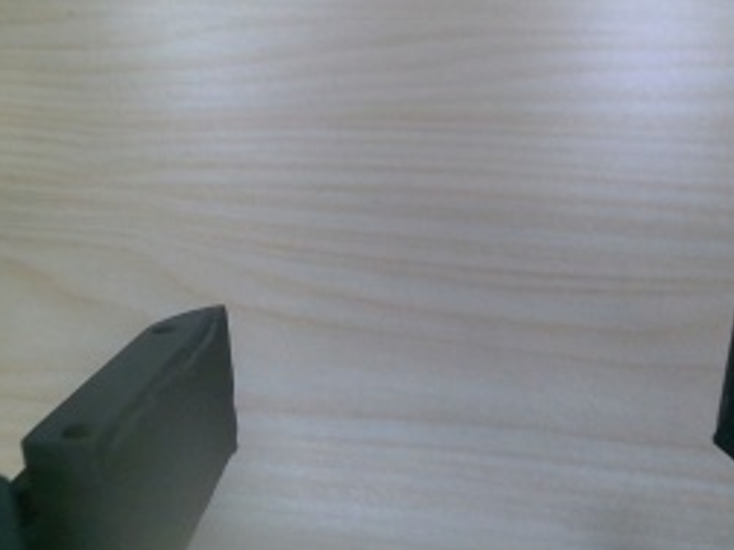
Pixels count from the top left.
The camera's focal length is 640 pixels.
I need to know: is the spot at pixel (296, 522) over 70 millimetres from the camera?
Yes
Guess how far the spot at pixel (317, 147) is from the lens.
Roughly 202 millimetres.
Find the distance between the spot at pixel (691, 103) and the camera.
The spot at pixel (691, 103) sits about 192 millimetres away.
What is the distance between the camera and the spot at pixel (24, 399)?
Roughly 164 millimetres.
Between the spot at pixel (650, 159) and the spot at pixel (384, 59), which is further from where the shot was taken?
The spot at pixel (384, 59) is the more distant one.
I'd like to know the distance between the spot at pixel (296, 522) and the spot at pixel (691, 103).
Approximately 167 millimetres.
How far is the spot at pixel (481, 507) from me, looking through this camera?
Roughly 133 millimetres.
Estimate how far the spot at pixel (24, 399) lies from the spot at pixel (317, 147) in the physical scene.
Approximately 106 millimetres.
